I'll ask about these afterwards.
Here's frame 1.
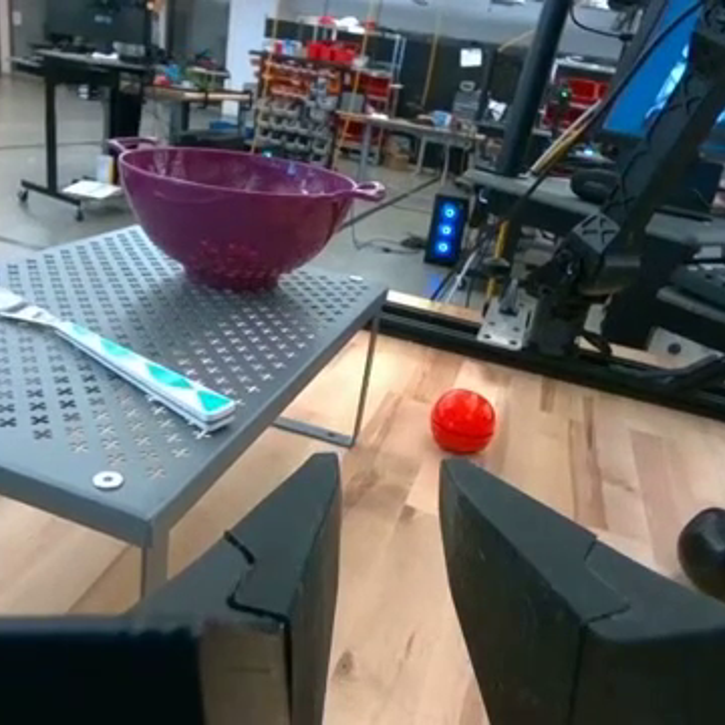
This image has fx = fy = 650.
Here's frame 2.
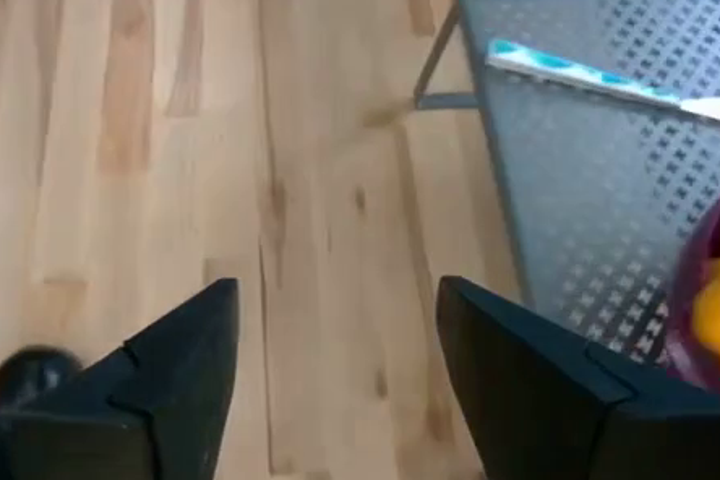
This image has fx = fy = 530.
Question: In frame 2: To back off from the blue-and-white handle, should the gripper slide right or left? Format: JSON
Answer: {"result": "left"}

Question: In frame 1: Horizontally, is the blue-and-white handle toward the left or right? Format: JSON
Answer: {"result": "left"}

